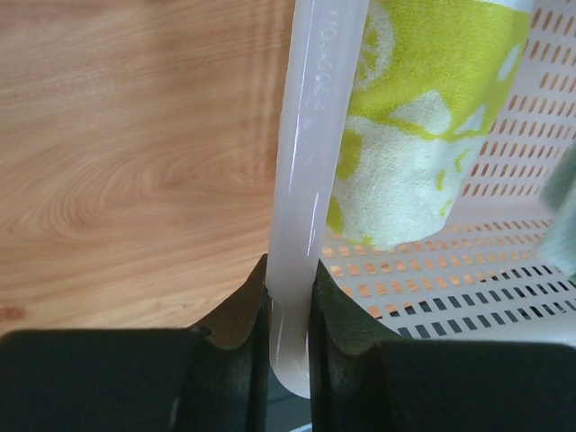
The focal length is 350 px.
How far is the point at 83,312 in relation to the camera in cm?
22.2

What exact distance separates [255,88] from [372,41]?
0.076 metres

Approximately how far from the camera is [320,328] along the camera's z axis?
3.03 inches

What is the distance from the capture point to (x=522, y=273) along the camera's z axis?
0.222m

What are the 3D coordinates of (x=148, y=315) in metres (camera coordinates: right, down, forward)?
(-0.099, 0.066, 0.239)

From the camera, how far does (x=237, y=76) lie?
7.10 inches

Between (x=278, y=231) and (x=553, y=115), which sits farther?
(x=553, y=115)

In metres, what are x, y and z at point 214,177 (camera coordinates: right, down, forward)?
(-0.046, -0.024, 0.204)

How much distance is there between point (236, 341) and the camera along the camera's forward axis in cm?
6.5

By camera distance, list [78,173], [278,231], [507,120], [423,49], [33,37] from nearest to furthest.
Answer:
[278,231], [423,49], [33,37], [78,173], [507,120]

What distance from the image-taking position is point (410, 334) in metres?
0.172

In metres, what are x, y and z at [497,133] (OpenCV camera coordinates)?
(0.137, -0.057, 0.234)

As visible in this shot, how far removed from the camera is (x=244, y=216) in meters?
0.223

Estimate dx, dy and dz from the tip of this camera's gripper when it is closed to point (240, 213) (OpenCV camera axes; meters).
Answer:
(-0.032, -0.024, 0.072)

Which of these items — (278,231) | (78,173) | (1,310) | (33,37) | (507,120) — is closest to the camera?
(278,231)

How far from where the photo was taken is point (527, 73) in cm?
21.8

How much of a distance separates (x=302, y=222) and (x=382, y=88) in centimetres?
7.1

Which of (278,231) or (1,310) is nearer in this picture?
(278,231)

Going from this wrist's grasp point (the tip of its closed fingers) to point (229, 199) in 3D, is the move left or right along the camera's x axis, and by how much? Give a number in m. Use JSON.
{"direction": "left", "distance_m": 0.038}

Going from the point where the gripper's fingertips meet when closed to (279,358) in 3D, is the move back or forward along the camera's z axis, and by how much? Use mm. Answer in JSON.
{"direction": "back", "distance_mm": 32}

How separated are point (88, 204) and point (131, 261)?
0.044 meters

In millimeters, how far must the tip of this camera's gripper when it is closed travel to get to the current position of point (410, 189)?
62

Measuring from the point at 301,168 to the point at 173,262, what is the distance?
16.2 centimetres

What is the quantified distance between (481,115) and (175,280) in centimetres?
19.8

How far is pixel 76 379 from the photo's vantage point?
0.030 m

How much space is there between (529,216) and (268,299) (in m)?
0.254

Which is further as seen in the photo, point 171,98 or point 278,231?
point 171,98
